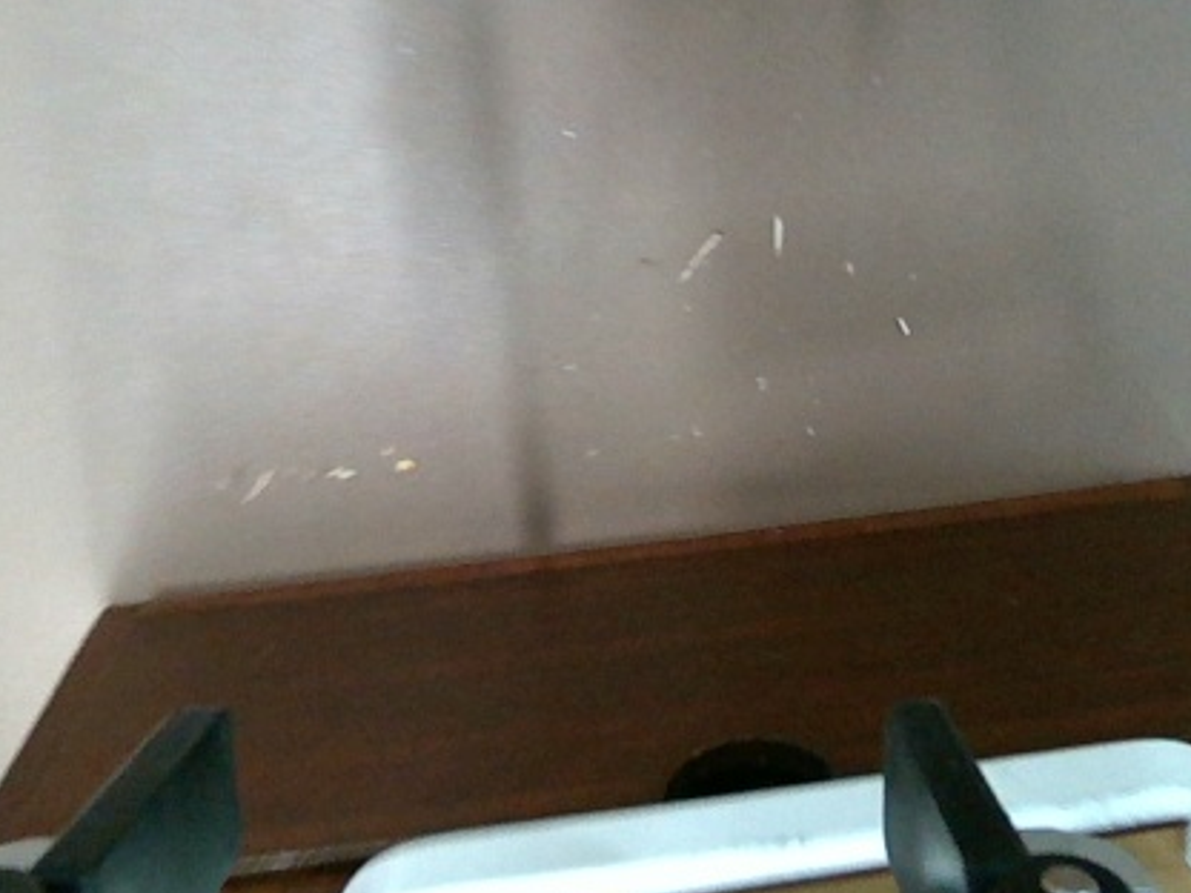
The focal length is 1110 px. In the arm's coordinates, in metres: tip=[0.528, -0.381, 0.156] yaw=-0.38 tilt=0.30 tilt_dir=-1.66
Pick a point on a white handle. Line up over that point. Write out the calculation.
White handle: pixel (582, 862)
Going straight down, the gripper lands at: (538, 344)
Offset right in the picture: about 0.004 m
Offset up in the picture: about -0.029 m
Picture right, in the arm's axes = (cos(yaw), sin(yaw)) = (cos(-0.38), sin(-0.38)) = (0.929, -0.371)
Picture up, in the arm's axes = (-sin(yaw), cos(yaw)) = (0.371, 0.929)
Move = offset right * picture right + offset up * picture up = 0.004 * (0.929, -0.371) + (-0.029) * (0.371, 0.929) = (-0.007, -0.028) m
New position = tip + move = (0.528, -0.381) + (-0.007, -0.028) = (0.521, -0.409) m
Distance to move = sqrt((-0.007)^2 + (-0.028)^2) = 0.029 m
Lined up already (within 0.02 m)? 0.029 >= 0.02, so no
